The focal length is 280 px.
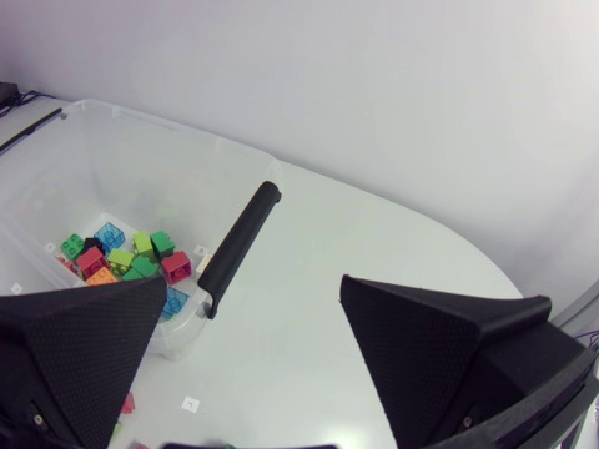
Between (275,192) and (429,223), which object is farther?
(429,223)

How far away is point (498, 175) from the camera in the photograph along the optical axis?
47.6 centimetres

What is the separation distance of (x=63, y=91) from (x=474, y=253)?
1.14 metres

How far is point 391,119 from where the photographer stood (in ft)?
1.53

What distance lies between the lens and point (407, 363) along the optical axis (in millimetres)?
66

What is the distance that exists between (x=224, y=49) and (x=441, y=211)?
1.804 feet

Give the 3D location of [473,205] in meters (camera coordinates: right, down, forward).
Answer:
(0.386, -0.036, 0.539)

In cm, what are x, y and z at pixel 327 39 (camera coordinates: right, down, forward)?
(5.7, -30.0, 39.2)

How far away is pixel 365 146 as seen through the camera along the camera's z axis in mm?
518

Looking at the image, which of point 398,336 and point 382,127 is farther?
point 382,127

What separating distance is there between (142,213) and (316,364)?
0.29m

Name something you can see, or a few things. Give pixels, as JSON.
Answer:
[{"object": "clear plastic container", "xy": [182, 134]}]

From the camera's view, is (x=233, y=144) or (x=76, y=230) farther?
(x=76, y=230)

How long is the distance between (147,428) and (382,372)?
0.27 m

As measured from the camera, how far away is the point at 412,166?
0.52 meters

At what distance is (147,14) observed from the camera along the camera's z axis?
383mm

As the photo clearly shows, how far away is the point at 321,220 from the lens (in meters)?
0.47

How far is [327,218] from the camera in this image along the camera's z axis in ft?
1.58
